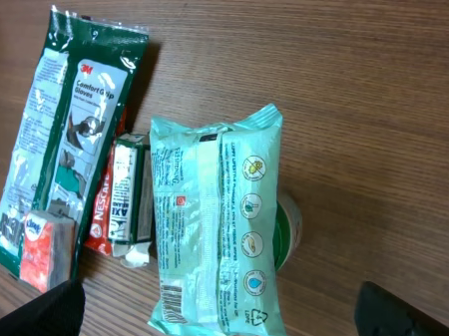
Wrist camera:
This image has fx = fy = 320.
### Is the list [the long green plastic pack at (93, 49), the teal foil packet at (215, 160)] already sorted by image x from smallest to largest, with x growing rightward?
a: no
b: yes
b

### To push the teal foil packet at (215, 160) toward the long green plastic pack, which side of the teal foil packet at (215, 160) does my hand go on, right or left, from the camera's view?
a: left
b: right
b

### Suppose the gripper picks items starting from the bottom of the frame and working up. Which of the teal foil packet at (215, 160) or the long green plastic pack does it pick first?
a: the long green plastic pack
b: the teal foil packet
b

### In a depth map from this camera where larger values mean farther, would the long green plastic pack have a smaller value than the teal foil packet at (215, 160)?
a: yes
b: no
b

